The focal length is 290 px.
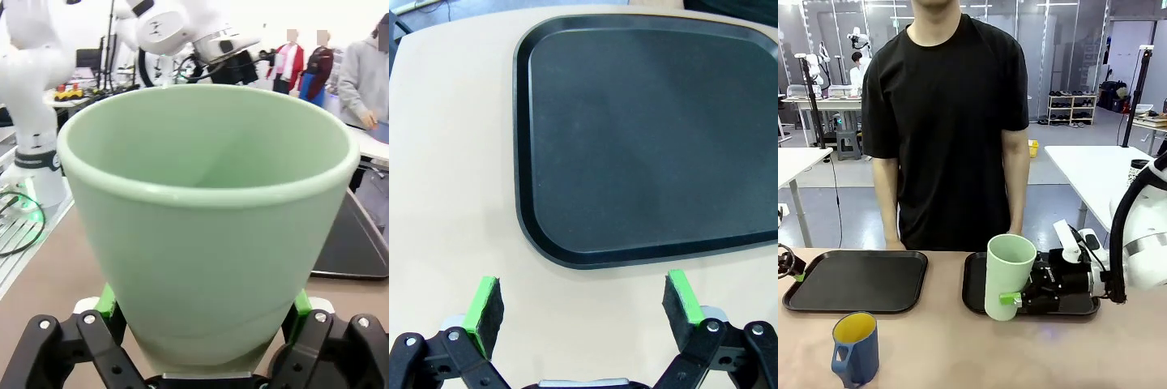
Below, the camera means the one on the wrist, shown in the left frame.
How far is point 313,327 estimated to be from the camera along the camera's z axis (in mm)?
87

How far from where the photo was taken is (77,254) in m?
0.39

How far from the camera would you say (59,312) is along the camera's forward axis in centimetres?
30.2

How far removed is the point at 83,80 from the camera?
215.3 centimetres

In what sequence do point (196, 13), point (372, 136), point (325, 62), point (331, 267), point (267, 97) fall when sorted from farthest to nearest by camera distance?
point (325, 62)
point (372, 136)
point (196, 13)
point (331, 267)
point (267, 97)

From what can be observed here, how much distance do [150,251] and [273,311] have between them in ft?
0.14

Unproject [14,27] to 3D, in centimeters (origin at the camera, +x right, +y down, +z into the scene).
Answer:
(-39.0, -35.9, 47.1)

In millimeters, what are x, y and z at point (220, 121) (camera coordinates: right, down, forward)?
(11, -30, 117)

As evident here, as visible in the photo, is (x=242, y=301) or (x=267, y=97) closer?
(x=242, y=301)

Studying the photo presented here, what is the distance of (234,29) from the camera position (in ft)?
1.58

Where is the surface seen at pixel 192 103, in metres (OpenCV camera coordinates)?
(-0.001, -0.036, 0.113)

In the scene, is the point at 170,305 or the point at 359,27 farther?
the point at 359,27

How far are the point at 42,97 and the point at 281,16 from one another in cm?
379.8

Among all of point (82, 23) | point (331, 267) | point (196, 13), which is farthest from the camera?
point (82, 23)

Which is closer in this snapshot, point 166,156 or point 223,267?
point 223,267

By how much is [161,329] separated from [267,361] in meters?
0.25

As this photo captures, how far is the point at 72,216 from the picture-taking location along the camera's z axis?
474mm

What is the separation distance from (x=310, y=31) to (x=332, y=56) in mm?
732

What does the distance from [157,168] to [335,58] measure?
4017 millimetres

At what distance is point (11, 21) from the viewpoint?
1.504 feet

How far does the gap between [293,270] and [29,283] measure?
36.9 cm

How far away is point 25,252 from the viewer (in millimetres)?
559

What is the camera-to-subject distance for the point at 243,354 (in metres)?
0.10
